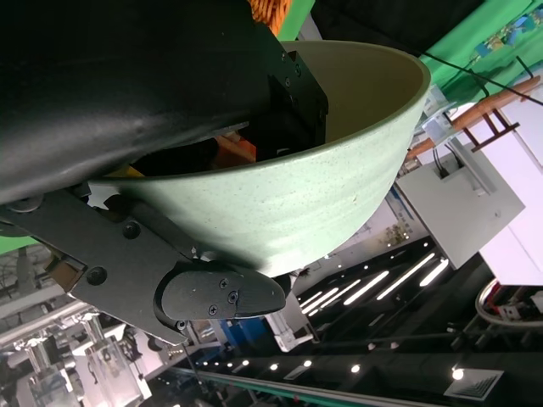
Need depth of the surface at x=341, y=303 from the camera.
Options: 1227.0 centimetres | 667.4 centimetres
667.4 centimetres
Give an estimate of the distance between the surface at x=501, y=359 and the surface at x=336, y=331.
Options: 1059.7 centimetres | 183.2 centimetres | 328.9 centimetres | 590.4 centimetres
328.9 centimetres
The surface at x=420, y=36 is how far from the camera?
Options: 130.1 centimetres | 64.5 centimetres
64.5 centimetres
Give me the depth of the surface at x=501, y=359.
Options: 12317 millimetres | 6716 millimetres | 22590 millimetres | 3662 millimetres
3662 millimetres
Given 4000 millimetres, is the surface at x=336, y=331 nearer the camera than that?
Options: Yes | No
No
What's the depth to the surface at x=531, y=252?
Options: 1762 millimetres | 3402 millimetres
1762 millimetres
